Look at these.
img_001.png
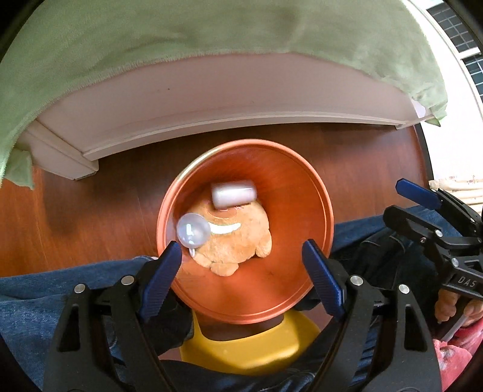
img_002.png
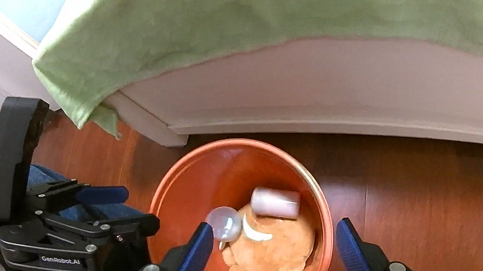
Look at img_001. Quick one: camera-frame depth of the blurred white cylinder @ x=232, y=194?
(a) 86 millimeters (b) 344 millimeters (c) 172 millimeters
b
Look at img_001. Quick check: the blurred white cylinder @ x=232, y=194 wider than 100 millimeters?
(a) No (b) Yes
a
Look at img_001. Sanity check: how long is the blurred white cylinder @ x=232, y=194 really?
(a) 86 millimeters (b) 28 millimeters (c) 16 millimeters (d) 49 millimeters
a
